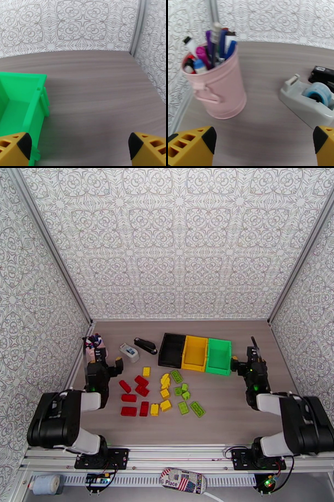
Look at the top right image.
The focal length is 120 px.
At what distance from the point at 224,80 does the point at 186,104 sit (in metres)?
0.224

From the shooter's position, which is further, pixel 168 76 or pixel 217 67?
pixel 168 76

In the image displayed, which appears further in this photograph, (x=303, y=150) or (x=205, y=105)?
(x=205, y=105)

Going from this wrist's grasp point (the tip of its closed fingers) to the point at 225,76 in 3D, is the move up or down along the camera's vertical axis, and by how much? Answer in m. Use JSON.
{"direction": "up", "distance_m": 0.054}

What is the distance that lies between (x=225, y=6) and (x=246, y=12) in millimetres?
93

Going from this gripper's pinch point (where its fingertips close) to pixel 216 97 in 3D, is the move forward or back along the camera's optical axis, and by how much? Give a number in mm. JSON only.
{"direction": "forward", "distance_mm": 62}

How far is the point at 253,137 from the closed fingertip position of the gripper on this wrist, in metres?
0.099

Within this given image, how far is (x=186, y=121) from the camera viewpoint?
0.203 m

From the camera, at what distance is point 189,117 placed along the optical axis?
0.210 metres

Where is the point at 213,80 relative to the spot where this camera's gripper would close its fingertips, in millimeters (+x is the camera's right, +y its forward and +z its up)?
(-57, 45, 49)

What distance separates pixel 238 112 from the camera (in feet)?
0.693

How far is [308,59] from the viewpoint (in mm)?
315

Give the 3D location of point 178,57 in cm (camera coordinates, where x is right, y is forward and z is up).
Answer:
(-21.1, 27.3, 7.2)

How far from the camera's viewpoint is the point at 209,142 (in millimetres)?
83

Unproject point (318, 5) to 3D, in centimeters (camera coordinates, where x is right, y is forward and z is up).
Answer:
(23.3, 27.5, 27.6)

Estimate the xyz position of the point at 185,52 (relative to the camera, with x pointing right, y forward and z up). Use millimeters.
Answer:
(-202, 296, 92)

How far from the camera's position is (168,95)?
0.799 feet

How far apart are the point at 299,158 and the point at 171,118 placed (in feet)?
1.060

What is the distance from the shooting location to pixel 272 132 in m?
0.181

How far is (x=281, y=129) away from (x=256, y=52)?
24.8 centimetres

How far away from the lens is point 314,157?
134 millimetres

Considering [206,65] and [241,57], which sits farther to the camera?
[241,57]

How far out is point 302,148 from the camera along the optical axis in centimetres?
15.1

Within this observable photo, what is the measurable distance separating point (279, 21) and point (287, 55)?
14.5cm

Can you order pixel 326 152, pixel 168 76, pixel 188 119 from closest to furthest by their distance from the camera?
pixel 326 152, pixel 188 119, pixel 168 76

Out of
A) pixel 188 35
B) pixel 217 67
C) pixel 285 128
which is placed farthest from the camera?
pixel 188 35

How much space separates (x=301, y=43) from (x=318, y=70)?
22.0cm
